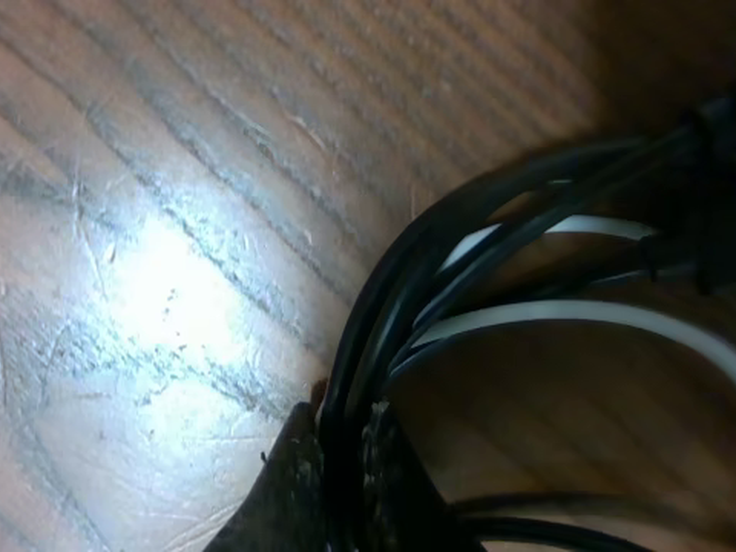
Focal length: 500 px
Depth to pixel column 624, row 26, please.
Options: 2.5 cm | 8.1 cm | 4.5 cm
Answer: 8.1 cm
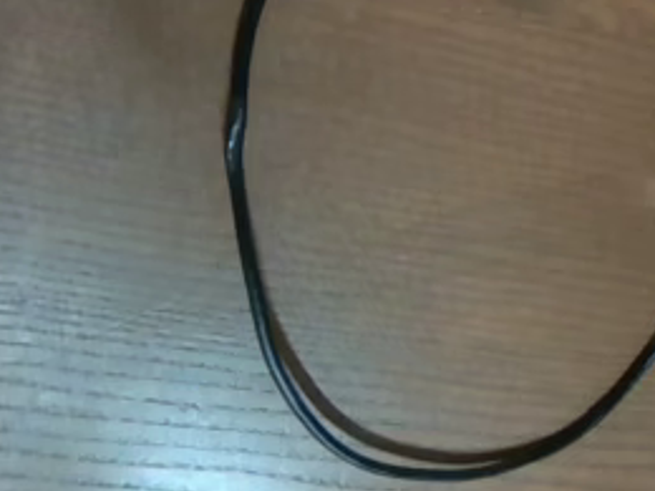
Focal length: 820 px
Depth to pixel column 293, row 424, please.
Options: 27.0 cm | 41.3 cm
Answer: 27.0 cm
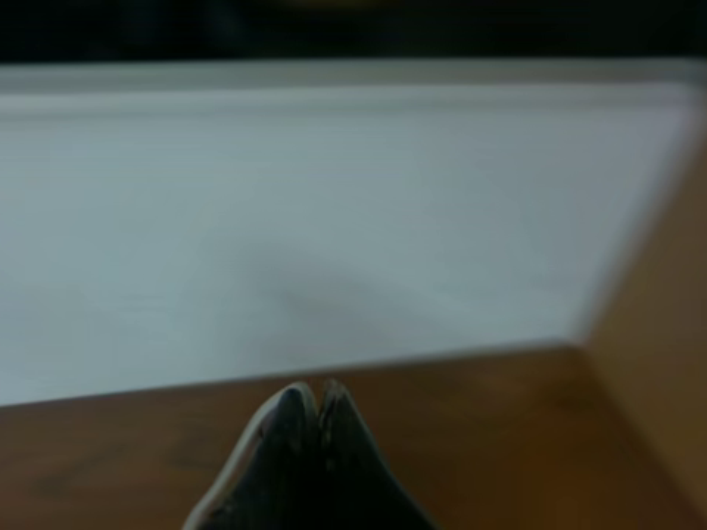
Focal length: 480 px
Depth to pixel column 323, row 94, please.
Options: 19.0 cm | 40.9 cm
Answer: 40.9 cm
